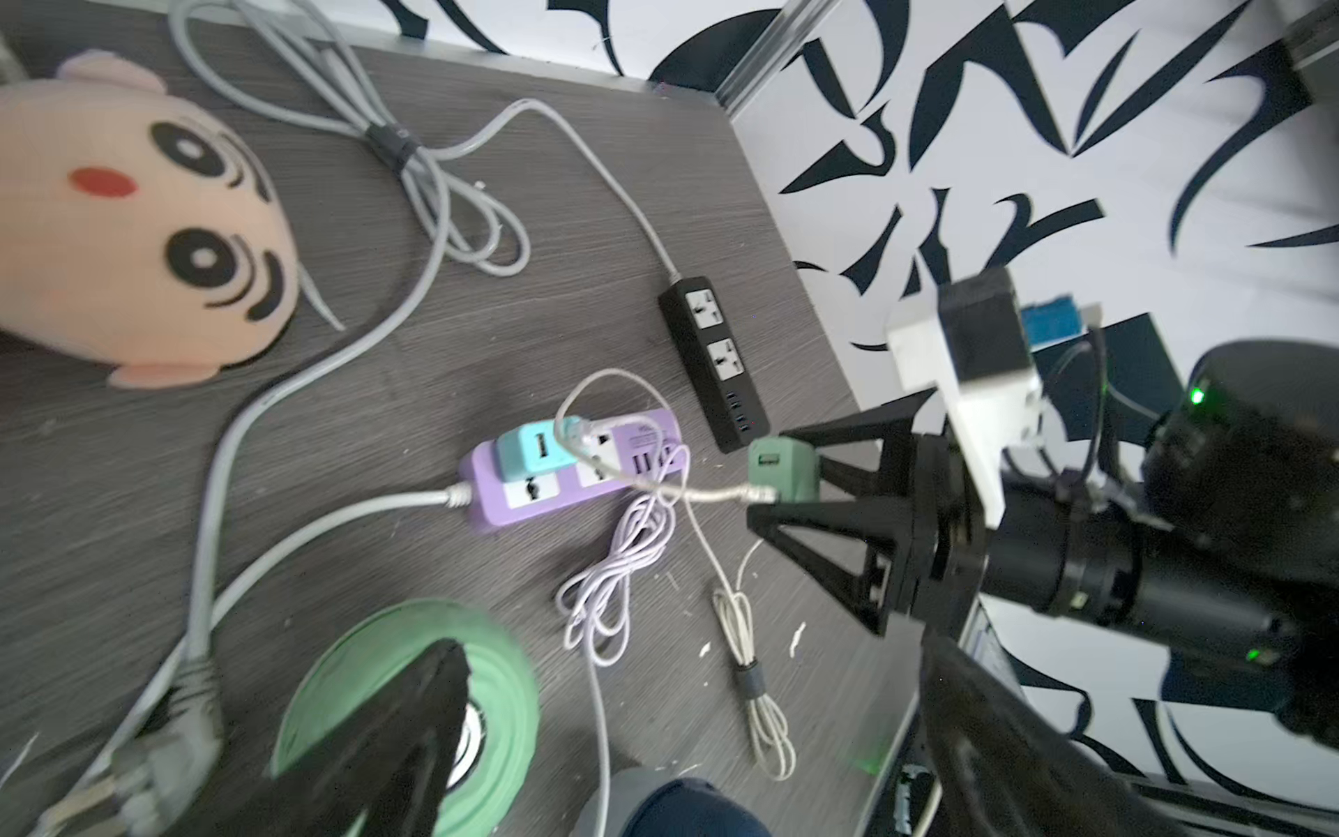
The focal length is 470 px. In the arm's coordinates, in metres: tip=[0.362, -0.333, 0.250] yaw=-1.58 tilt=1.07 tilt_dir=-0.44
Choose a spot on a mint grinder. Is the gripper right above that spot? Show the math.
Mint grinder: pixel (508, 701)
Spot straight below the gripper: (493, 657)
Error right in the picture ≈ 0.008 m
Error up in the picture ≈ -0.014 m
Picture right, in the arm's axes = (cos(yaw), sin(yaw)) = (cos(-1.58), sin(-1.58)) = (-0.009, -1.000)
Picture up, in the arm's axes = (-sin(yaw), cos(yaw)) = (1.000, -0.009)
Move = error right × picture right + error up × picture up = 0.008 × (-0.009, -1.000) + (-0.014) × (1.000, -0.009) = (-0.014, -0.008) m
Goal = tip + move = (0.362, -0.333) + (-0.014, -0.008) = (0.348, -0.341) m
Length of the move = √((-0.014)² + (-0.008)²) = 0.016 m
Lined up (within 0.02 m)? 0.016 < 0.02, so yes
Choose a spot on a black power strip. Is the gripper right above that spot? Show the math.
Black power strip: pixel (717, 363)
Spot straight below the gripper: (493, 657)
Error right in the picture ≈ 0.192 m
Error up in the picture ≈ 0.228 m
Picture right, in the arm's axes = (cos(yaw), sin(yaw)) = (cos(-1.58), sin(-1.58)) = (-0.009, -1.000)
Picture up, in the arm's axes = (-sin(yaw), cos(yaw)) = (1.000, -0.009)
Move = error right × picture right + error up × picture up = 0.192 × (-0.009, -1.000) + 0.228 × (1.000, -0.009) = (0.226, -0.194) m
Goal = tip + move = (0.362, -0.333) + (0.226, -0.194) = (0.588, -0.527) m
Length of the move = √(0.226² + (-0.194)²) = 0.298 m
Lined up (within 0.02 m)? 0.298 ≥ 0.02, so no
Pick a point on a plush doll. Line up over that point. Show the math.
Plush doll: pixel (139, 217)
Spot straight below the gripper: (493, 657)
Error right in the picture ≈ -0.147 m
Error up in the picture ≈ 0.137 m
Picture right, in the arm's axes = (cos(yaw), sin(yaw)) = (cos(-1.58), sin(-1.58)) = (-0.009, -1.000)
Picture up, in the arm's axes = (-sin(yaw), cos(yaw)) = (1.000, -0.009)
Move = error right × picture right + error up × picture up = -0.147 × (-0.009, -1.000) + 0.137 × (1.000, -0.009) = (0.138, 0.146) m
Goal = tip + move = (0.362, -0.333) + (0.138, 0.146) = (0.500, -0.187) m
Length of the move = √(0.138² + 0.146²) = 0.201 m
Lined up before moving (within 0.02 m)? 0.201 ≥ 0.02, so no
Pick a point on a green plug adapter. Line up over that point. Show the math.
Green plug adapter: pixel (783, 466)
Spot straight below the gripper: (493, 657)
Error right in the picture ≈ 0.112 m
Error up in the picture ≈ 0.080 m
Picture right, in the arm's axes = (cos(yaw), sin(yaw)) = (cos(-1.58), sin(-1.58)) = (-0.009, -1.000)
Picture up, in the arm's axes = (-sin(yaw), cos(yaw)) = (1.000, -0.009)
Move = error right × picture right + error up × picture up = 0.112 × (-0.009, -1.000) + 0.080 × (1.000, -0.009) = (0.079, -0.113) m
Goal = tip + move = (0.362, -0.333) + (0.079, -0.113) = (0.441, -0.446) m
Length of the move = √(0.079² + (-0.113)²) = 0.138 m
Lined up before moving (within 0.02 m)? 0.138 ≥ 0.02, so no
